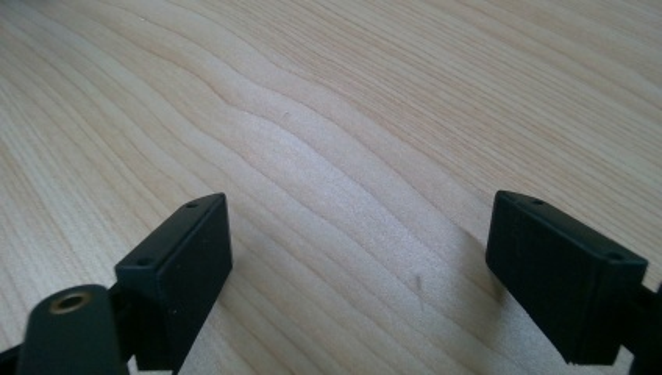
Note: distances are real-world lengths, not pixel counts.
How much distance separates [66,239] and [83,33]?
101 millimetres

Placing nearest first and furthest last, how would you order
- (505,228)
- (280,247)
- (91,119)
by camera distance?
1. (505,228)
2. (280,247)
3. (91,119)

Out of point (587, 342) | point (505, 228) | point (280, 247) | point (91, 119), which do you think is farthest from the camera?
point (91, 119)

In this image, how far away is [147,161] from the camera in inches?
4.71

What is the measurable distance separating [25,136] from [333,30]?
5.09 inches

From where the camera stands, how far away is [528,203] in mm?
79

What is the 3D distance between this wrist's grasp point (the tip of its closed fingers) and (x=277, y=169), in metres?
0.032

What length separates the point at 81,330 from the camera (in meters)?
0.049

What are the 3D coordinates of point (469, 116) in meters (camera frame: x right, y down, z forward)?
(0.054, -0.028, 0.132)

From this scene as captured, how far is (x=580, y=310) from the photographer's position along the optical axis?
0.062m

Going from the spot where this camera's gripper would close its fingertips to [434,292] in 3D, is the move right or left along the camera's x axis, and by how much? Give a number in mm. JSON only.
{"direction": "right", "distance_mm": 22}

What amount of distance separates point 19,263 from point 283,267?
0.080 metres

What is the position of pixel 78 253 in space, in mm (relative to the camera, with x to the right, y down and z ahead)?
(-77, 20, 104)

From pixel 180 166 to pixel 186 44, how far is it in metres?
0.064

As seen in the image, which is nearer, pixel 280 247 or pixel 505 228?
pixel 505 228

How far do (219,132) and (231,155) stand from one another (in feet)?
0.040

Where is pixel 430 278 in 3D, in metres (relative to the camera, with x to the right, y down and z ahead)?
(0.030, 0.027, 0.101)

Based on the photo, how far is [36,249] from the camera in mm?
104

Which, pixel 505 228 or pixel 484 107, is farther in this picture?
pixel 484 107

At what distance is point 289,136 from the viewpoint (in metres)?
0.126

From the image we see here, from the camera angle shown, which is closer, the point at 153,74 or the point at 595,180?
the point at 595,180

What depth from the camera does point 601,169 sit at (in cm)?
12.1

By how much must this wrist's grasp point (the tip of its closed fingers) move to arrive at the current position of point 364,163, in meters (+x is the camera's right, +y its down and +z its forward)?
(0.003, -0.017, 0.009)

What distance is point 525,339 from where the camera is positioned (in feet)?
0.307

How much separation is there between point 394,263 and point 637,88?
131mm

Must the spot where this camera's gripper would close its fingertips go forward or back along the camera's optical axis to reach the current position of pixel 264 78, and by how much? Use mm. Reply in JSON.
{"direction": "forward", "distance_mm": 27}

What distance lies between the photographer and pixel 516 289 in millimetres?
80
